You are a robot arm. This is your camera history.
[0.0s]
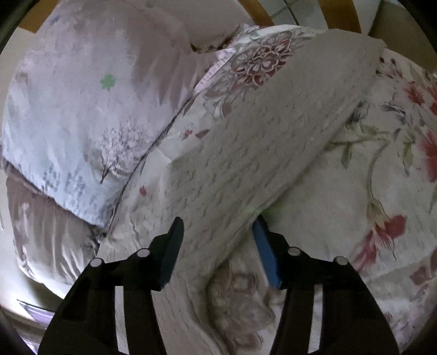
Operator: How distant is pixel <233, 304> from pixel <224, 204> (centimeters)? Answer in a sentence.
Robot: The direct distance between pixel <224, 204> and pixel <233, 304> works out to 8.8 cm.
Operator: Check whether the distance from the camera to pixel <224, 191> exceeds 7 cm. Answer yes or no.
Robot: Yes
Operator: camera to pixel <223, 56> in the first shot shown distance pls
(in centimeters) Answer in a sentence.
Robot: Pixel <223, 56> in the first shot shown appears at a camera distance of 25.1 cm.
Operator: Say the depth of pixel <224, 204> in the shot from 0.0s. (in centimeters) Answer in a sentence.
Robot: The estimated depth of pixel <224, 204> in the shot from 0.0s from the camera is 14.3 cm.
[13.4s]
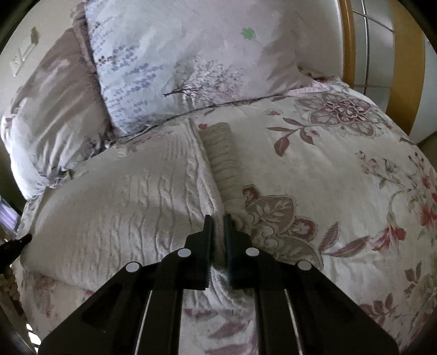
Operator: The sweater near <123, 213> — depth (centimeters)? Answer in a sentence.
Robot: From where the picture was taken, the sweater near <123, 213> is about 16.9 cm away.
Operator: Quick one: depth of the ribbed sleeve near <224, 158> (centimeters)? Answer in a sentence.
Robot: Relative to the camera, the ribbed sleeve near <224, 158> sits at a depth of 18.6 cm.
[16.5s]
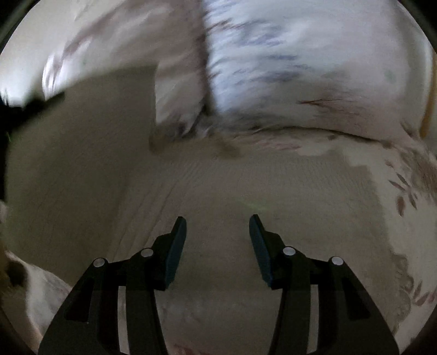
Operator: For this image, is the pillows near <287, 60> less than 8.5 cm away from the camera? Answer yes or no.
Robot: No
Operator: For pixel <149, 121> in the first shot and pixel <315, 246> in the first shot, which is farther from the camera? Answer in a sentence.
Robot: Comparing how far pixel <149, 121> in the first shot and pixel <315, 246> in the first shot are from the camera, the farther is pixel <149, 121> in the first shot.
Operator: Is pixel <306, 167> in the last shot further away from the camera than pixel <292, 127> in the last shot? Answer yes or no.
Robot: No
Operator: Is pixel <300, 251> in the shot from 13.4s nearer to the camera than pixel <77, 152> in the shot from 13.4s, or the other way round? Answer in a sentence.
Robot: Of pixel <77, 152> in the shot from 13.4s and pixel <300, 251> in the shot from 13.4s, nearest the camera position is pixel <300, 251> in the shot from 13.4s.
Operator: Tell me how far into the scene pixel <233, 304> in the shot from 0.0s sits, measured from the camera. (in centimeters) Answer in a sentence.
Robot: The depth of pixel <233, 304> in the shot from 0.0s is 10.8 cm.
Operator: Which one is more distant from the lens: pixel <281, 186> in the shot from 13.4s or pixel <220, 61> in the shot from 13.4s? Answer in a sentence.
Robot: As for pixel <281, 186> in the shot from 13.4s and pixel <220, 61> in the shot from 13.4s, the farther away is pixel <220, 61> in the shot from 13.4s.
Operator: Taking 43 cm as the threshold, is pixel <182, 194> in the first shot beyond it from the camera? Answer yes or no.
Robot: No
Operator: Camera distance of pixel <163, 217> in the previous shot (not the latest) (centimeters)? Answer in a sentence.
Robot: In camera coordinates, pixel <163, 217> in the previous shot (not the latest) has a depth of 15.4 cm.
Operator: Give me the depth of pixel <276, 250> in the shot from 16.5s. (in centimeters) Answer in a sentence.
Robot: The depth of pixel <276, 250> in the shot from 16.5s is 8.0 cm.
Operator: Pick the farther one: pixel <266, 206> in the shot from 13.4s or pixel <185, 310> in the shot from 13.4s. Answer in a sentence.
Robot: Depth comparison of pixel <266, 206> in the shot from 13.4s and pixel <185, 310> in the shot from 13.4s: the farther is pixel <266, 206> in the shot from 13.4s.
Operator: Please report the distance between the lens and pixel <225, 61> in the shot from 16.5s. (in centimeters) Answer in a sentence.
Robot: From the lens, pixel <225, 61> in the shot from 16.5s is about 21.1 cm away.
